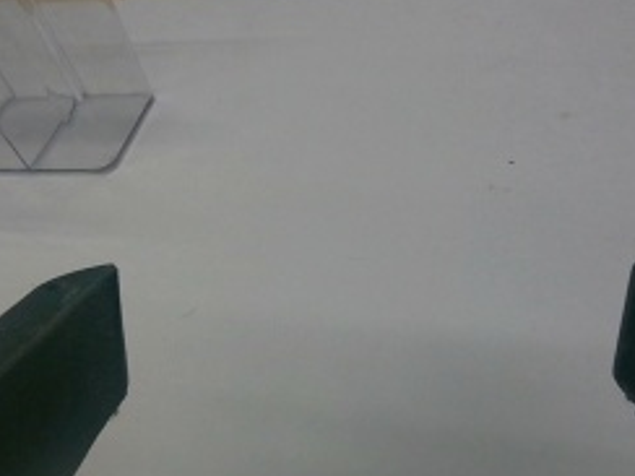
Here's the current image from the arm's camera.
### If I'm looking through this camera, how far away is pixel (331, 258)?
Approx. 20.3 centimetres

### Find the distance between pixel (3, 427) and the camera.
Approx. 6.1 centimetres

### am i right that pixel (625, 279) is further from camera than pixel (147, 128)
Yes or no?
No

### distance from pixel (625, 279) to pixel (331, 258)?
Approx. 9.6 centimetres

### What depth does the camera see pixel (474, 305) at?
Approx. 18.2 centimetres

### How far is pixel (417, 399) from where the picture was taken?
Approx. 16.4 centimetres

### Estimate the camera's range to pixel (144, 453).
Approx. 16.6 centimetres

